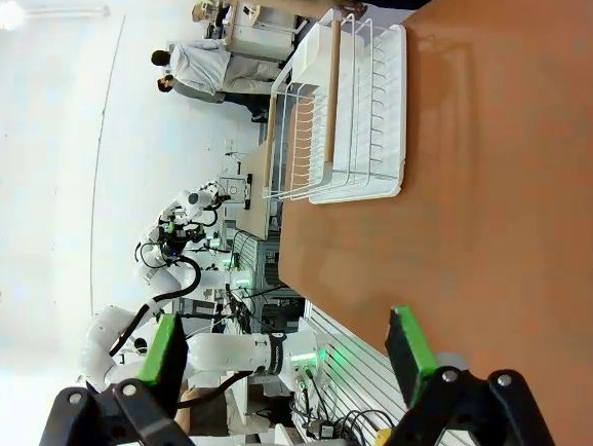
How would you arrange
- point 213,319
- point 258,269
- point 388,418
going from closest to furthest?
1. point 388,418
2. point 258,269
3. point 213,319

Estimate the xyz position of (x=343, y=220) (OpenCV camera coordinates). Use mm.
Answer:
(109, -6, 865)

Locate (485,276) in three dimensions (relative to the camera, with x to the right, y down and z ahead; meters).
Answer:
(0.233, 0.066, 0.413)

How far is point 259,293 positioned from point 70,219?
2.56m

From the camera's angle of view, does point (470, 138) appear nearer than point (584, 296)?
No

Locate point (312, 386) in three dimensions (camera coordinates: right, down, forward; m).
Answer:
(0.047, 0.475, 1.009)

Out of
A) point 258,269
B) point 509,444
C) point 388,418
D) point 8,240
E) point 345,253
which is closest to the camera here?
point 509,444

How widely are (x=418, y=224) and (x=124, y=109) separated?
379.9cm

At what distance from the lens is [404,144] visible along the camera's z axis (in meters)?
0.60

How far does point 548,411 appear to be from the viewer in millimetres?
285

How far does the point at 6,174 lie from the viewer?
3.08 meters

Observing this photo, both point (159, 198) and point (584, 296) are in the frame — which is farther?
point (159, 198)

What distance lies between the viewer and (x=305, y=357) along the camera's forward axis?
1.01 m

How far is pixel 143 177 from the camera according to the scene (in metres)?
3.64

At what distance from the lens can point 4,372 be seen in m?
2.94

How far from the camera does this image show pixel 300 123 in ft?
3.99

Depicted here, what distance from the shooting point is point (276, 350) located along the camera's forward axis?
1.02 m

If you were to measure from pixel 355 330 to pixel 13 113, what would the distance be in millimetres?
4205

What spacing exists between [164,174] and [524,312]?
3.80m

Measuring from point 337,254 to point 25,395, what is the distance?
12.920 feet

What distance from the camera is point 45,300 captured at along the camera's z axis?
3251mm

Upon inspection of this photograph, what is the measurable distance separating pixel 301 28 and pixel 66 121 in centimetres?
268.5

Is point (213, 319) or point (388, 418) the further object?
point (213, 319)
